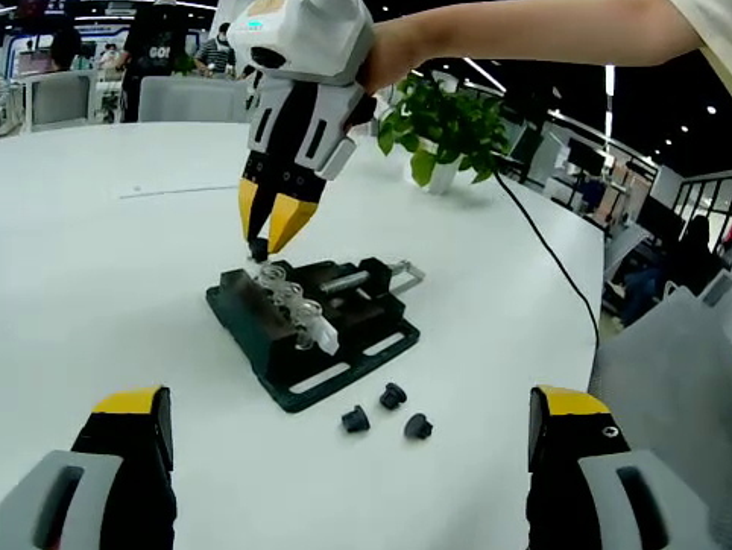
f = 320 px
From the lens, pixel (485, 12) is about 0.170 m away.
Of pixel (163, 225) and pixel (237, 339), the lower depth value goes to pixel (237, 339).
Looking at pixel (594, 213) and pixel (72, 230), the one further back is pixel (594, 213).
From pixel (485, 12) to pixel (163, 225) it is 0.411 m.
